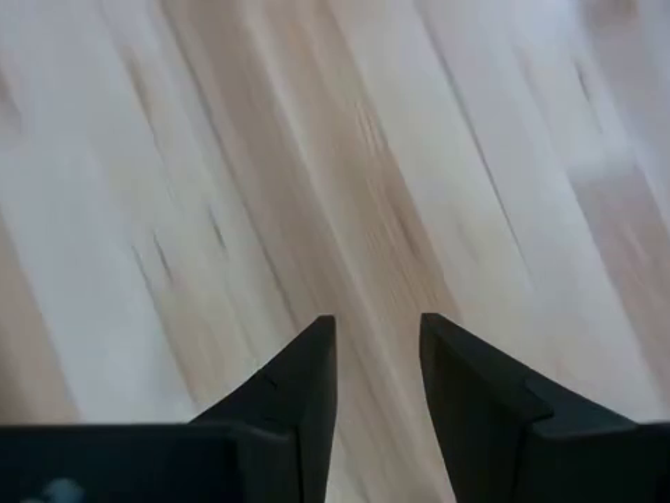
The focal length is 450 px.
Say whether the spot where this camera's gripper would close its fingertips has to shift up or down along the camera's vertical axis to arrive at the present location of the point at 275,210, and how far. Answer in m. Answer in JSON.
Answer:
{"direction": "up", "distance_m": 0.039}

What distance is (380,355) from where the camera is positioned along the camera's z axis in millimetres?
212

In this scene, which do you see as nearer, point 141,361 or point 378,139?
point 141,361

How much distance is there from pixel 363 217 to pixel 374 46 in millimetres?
89

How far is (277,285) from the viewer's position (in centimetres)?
20.8

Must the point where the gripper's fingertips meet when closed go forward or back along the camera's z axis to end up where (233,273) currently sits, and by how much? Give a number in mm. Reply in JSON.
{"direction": "forward", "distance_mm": 96}

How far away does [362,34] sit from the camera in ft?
0.755

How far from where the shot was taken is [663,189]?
250 millimetres

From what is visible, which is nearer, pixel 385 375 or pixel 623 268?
pixel 385 375

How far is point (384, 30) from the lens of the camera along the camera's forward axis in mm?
233

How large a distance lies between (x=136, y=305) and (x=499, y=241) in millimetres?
176

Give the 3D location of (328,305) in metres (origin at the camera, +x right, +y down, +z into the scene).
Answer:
(-0.003, 0.025, 0.211)

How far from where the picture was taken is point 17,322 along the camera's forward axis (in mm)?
187

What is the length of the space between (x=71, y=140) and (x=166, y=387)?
117mm

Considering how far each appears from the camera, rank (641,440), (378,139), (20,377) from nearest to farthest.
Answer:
(641,440), (20,377), (378,139)

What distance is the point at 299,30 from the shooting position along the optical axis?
22.5cm

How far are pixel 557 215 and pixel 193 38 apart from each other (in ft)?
0.667

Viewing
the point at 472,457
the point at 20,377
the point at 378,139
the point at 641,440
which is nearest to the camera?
the point at 641,440

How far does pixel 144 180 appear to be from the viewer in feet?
0.667

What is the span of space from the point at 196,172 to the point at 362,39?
0.353ft

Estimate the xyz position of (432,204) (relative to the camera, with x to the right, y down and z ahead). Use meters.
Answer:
(0.048, -0.023, 0.226)

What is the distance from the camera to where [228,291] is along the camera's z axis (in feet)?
0.669

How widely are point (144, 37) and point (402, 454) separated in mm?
229

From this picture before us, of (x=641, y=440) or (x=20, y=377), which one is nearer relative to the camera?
(x=641, y=440)

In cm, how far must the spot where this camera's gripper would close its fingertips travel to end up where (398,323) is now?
10.9

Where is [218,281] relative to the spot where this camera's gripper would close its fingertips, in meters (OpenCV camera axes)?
(-0.063, -0.007, 0.094)

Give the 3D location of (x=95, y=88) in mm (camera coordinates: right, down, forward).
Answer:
(-109, -74, 205)
